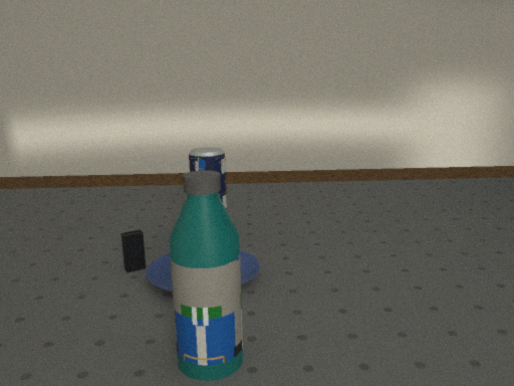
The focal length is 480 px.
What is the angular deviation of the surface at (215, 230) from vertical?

26°

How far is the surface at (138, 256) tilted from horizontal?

90°

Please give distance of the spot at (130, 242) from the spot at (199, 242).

26.3 cm

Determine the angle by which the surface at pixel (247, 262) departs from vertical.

65°

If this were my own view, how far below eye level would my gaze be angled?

15°

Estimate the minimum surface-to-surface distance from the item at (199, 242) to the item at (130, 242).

19.7 cm

